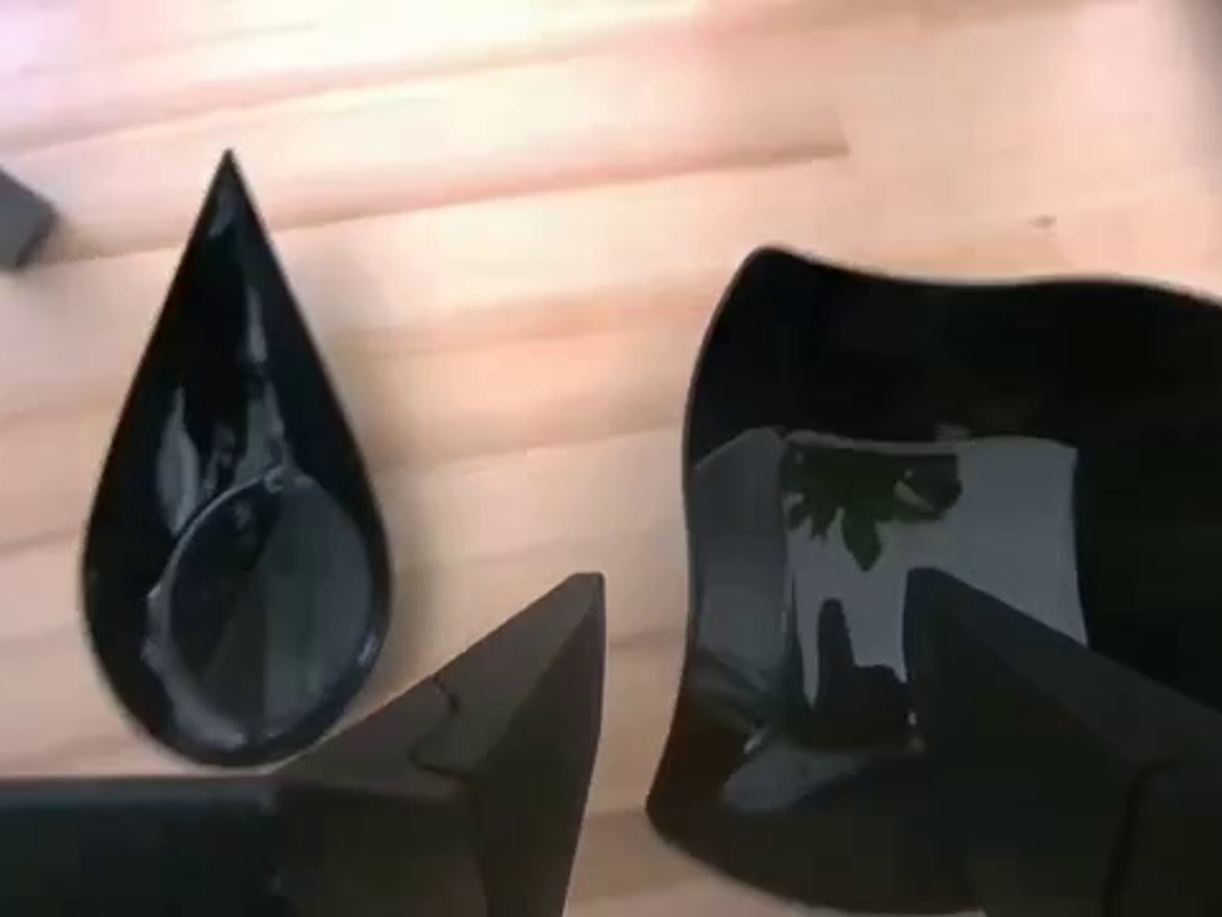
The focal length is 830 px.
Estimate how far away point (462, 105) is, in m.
0.16
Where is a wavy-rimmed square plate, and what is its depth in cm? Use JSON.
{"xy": [1014, 551], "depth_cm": 13.9}
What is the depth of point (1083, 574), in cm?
13.6
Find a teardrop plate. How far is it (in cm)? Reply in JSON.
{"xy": [238, 485], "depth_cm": 14.2}
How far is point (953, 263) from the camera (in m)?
0.15
